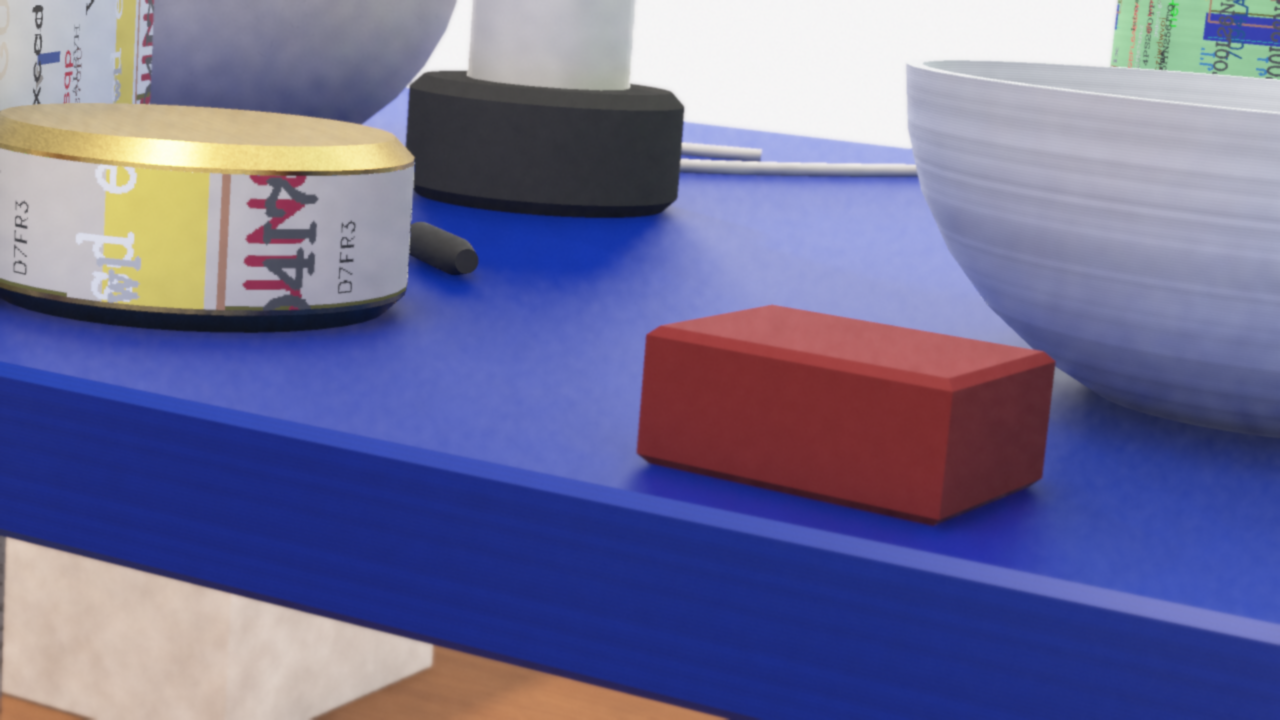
Q1. real length of the block at x=846, y=410?
A1. about 6.2cm

Q2. What's the z-distance of the can from the camera?
A2. about 41.0cm

Q3. Which is further into the scene, the plug or the block at x=846, y=410?
A3. the plug

